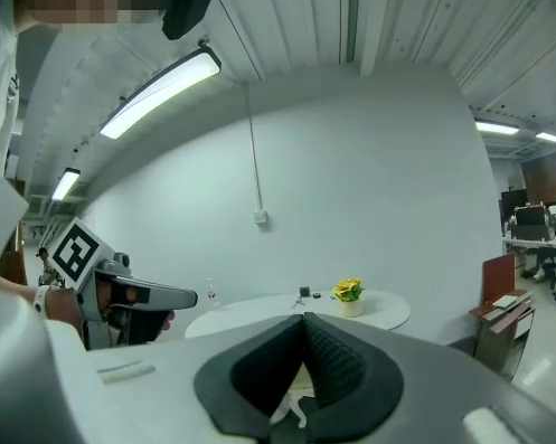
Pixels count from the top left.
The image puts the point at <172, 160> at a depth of 151.4 centimetres.
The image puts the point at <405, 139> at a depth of 95.1 centimetres.
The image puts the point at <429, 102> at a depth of 88.7 centimetres.
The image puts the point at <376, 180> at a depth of 100.8 centimetres.
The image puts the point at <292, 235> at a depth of 115.4 centimetres.
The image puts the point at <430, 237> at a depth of 88.1 centimetres.
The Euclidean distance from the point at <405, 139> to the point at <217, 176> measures 146.5 centimetres.
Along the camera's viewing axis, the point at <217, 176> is 134.7 centimetres out.
